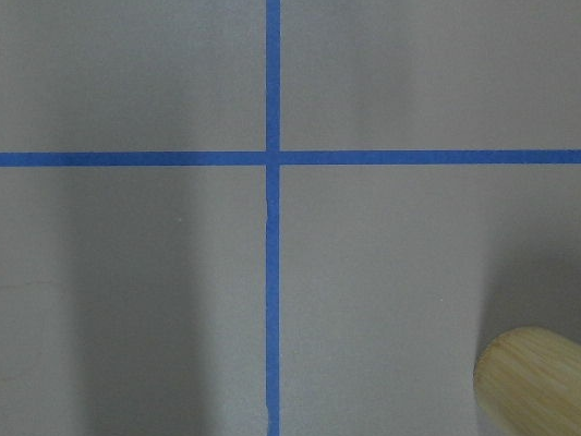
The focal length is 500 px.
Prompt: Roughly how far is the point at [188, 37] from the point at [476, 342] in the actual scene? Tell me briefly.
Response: Just about 30.0 cm.

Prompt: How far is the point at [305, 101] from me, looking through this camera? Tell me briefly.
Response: 35.6 cm or so.

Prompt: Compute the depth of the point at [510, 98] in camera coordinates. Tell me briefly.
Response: The point at [510, 98] sits about 36.1 cm away.

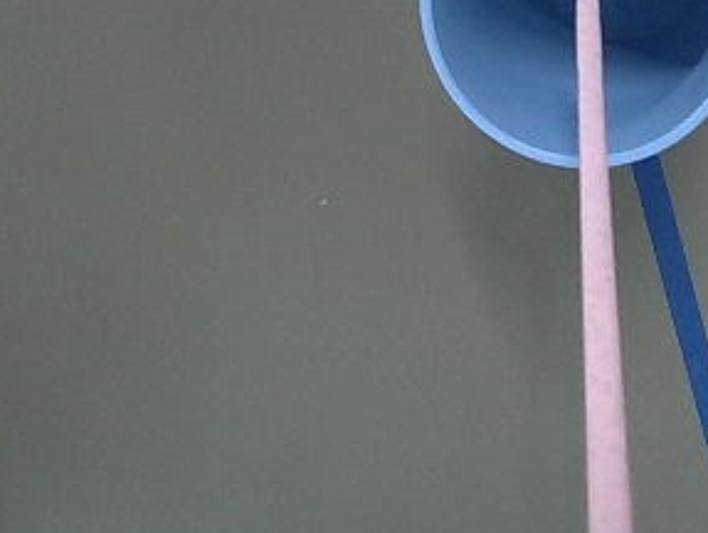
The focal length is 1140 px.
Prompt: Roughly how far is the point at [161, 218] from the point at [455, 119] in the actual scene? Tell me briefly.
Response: Just about 12.1 cm.

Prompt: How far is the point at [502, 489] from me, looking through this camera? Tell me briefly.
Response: 43.5 cm or so.

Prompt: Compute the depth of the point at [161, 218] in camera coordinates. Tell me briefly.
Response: The point at [161, 218] sits about 44.1 cm away.

